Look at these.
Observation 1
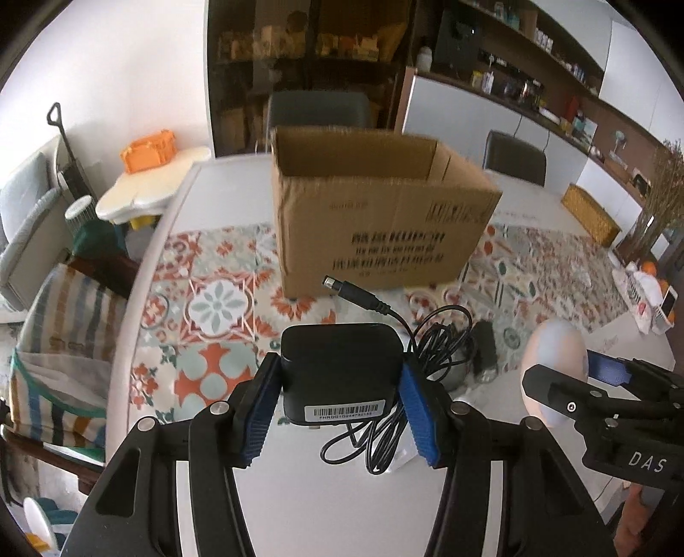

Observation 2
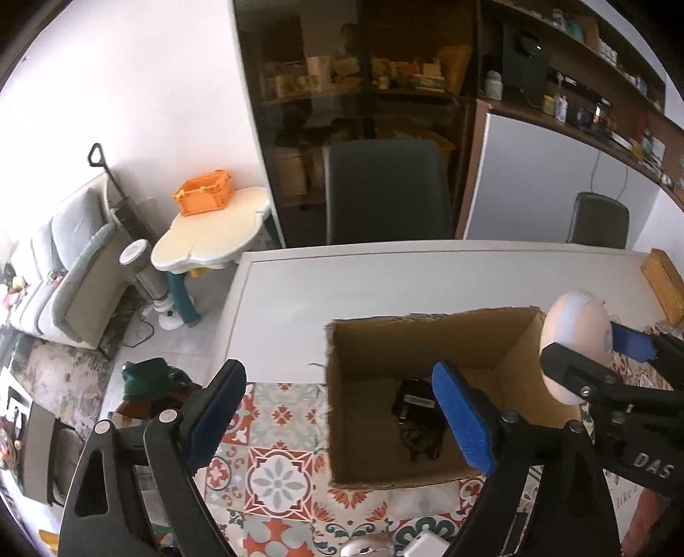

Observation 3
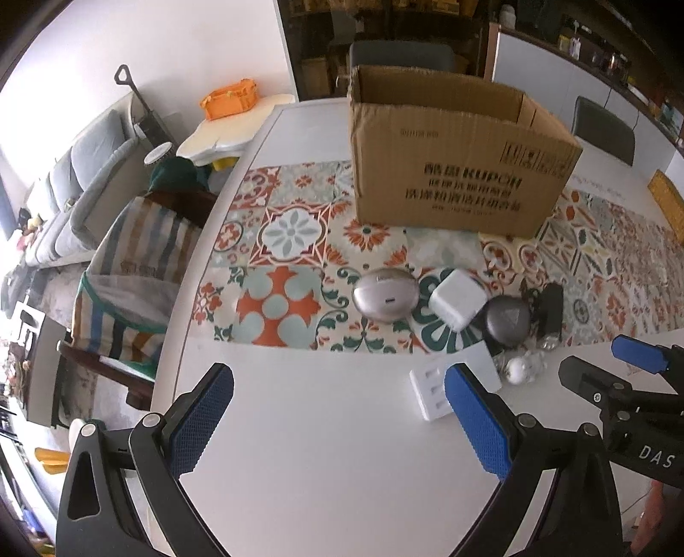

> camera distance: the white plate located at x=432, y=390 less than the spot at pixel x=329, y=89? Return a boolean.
True
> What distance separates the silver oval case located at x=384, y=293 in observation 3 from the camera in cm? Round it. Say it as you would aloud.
Twenty-three centimetres
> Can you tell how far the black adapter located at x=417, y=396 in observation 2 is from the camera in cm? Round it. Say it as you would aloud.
Twenty-nine centimetres
